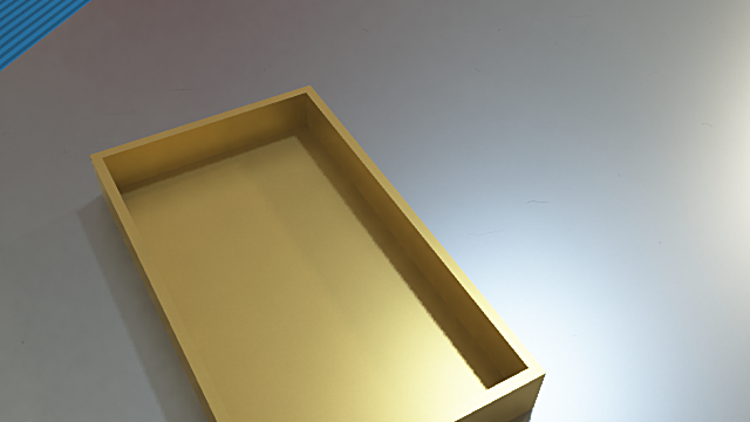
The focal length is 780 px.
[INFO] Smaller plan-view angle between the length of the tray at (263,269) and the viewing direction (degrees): 32°
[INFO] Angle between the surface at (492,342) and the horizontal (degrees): 90°
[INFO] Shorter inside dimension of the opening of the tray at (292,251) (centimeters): 8.5 centimetres
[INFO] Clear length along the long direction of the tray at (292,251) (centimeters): 15.0 centimetres
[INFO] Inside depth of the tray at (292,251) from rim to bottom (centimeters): 1.7 centimetres
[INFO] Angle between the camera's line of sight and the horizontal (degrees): 47°
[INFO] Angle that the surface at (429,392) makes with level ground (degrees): 0°
